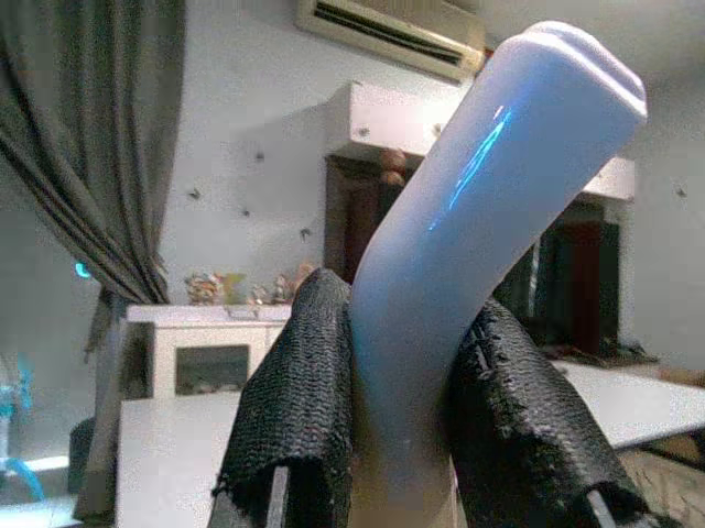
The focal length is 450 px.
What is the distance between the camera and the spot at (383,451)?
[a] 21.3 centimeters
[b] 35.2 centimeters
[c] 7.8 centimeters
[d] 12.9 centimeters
[c]
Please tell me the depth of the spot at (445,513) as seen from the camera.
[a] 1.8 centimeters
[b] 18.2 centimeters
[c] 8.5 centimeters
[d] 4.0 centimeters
[c]
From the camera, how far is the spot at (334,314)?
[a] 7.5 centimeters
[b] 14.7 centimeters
[a]
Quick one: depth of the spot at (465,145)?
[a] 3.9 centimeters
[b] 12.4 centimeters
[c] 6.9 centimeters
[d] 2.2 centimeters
[c]
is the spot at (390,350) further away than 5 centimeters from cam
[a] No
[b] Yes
[b]
